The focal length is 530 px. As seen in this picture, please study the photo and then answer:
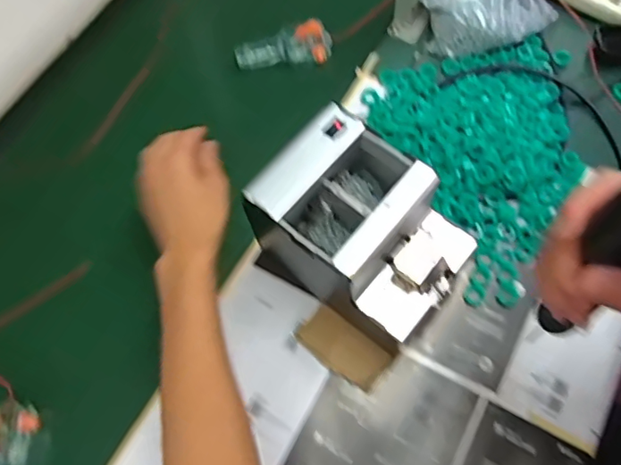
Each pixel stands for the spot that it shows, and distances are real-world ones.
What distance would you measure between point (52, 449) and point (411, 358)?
1.607 feet

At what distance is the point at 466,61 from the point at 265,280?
39.1 centimetres

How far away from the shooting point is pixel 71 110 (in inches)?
33.47

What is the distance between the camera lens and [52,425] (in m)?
0.724

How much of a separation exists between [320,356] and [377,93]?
0.339m

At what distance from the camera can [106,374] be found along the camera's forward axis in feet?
2.637

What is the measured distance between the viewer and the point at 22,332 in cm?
75.2

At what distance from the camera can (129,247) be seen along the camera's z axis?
0.897 meters

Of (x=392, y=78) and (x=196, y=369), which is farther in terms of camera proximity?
(x=392, y=78)

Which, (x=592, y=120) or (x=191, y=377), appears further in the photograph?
(x=592, y=120)

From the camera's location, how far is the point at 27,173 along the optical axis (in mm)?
832

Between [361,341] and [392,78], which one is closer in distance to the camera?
[361,341]

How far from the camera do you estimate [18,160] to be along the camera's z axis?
0.826m

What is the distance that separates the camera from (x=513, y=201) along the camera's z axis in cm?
60.1

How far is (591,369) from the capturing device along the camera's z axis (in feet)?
1.737

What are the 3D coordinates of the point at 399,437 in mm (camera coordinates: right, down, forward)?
(88, 201, 521)

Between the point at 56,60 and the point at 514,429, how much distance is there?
0.792 metres

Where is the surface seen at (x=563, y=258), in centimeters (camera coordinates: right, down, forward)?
(15.0, 1.5, 31.0)

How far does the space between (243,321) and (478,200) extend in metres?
0.296

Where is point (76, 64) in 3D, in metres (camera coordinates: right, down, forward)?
(-0.365, -0.262, 0.850)

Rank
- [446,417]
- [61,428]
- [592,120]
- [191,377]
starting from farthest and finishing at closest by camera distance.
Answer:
[61,428] > [592,120] > [446,417] > [191,377]

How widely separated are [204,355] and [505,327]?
0.319 meters

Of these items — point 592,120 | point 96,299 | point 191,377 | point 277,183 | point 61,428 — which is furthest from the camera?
point 96,299
